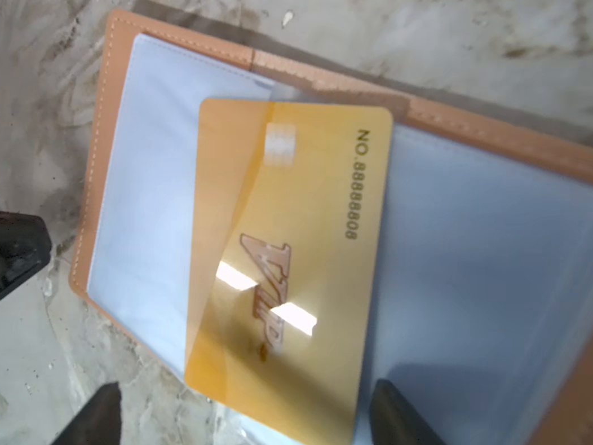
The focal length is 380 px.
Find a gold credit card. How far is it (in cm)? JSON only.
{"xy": [293, 162], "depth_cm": 9.8}
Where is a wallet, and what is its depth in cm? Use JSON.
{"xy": [556, 254], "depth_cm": 7.6}
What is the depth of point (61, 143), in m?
0.162
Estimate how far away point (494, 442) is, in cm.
8.4
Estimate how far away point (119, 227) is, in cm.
13.4
